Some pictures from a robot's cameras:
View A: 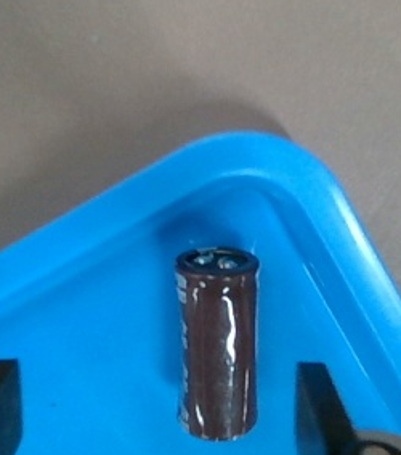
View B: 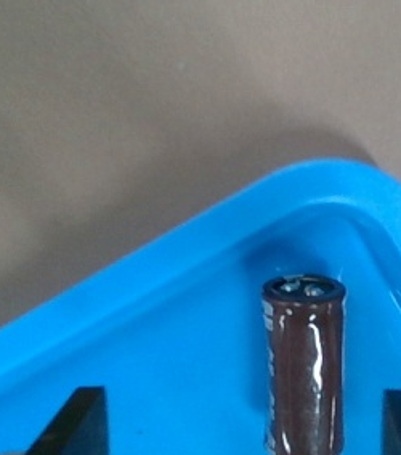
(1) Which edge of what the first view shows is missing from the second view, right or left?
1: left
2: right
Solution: 2
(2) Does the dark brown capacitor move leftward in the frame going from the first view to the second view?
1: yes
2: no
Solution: 2
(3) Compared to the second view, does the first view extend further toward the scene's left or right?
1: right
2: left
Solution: 1
